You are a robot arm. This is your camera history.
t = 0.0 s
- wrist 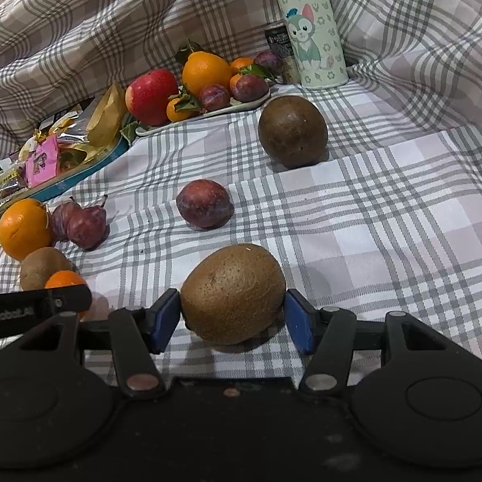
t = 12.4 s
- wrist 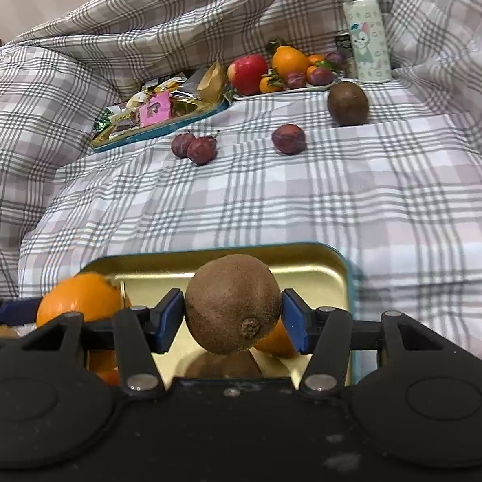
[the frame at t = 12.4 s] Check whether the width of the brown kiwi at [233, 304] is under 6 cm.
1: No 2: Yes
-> 2: Yes
